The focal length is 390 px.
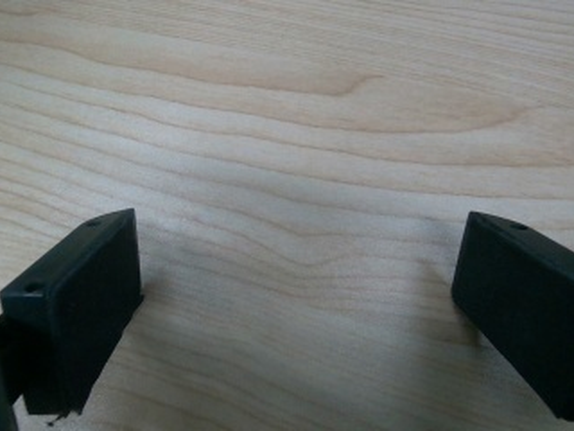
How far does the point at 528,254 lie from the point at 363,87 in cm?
8.3

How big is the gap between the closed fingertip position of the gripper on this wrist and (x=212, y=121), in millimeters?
46

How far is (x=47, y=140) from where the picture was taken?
0.118 metres

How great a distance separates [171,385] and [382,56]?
0.416 feet

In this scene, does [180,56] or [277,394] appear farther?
[180,56]

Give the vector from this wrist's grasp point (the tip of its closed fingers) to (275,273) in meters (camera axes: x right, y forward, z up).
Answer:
(-0.003, -0.010, -0.009)

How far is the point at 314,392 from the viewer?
0.090m

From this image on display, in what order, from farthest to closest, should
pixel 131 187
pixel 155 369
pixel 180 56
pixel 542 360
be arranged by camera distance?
1. pixel 180 56
2. pixel 131 187
3. pixel 155 369
4. pixel 542 360

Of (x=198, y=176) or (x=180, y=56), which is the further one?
(x=180, y=56)

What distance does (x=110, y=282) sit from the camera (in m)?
0.072

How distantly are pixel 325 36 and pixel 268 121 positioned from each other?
0.046 metres

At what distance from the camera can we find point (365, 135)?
0.413ft

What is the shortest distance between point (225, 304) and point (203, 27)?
0.107 m

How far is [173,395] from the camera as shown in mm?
88

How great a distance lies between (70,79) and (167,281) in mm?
85

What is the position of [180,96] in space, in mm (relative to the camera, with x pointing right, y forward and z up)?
(-36, 130, 41)

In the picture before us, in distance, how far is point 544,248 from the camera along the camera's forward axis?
0.240ft

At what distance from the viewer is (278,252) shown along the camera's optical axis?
0.106m

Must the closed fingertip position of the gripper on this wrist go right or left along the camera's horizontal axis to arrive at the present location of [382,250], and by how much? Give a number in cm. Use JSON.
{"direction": "right", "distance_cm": 2.5}

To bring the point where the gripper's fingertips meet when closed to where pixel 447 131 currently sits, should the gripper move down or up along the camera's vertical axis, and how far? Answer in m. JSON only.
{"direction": "up", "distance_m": 0.033}

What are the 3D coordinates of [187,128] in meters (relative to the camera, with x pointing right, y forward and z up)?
(-0.032, 0.124, 0.028)

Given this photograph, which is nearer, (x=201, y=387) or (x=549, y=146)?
(x=201, y=387)

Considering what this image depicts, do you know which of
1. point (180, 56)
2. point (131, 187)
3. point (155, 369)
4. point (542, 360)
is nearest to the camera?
point (542, 360)

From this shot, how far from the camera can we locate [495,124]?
131mm

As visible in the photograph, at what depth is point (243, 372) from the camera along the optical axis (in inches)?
3.58

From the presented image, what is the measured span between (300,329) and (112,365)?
4.6 centimetres

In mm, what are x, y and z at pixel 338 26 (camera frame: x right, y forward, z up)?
(19, 150, 72)
